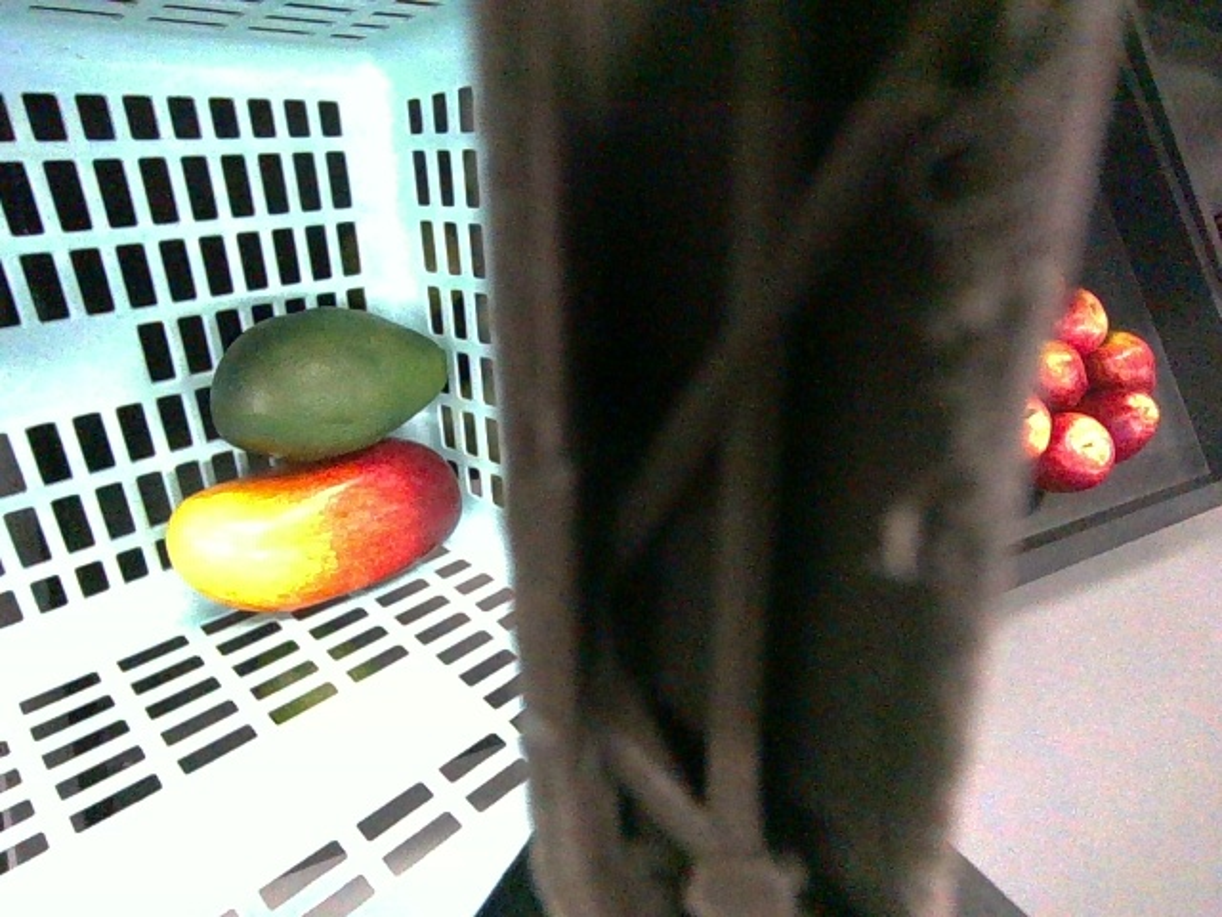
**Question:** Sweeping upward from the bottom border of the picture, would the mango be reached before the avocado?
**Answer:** Yes

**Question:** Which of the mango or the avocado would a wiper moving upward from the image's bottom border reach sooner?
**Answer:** The mango

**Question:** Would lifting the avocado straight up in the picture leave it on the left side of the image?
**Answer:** Yes

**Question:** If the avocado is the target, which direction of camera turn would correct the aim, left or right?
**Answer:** Left

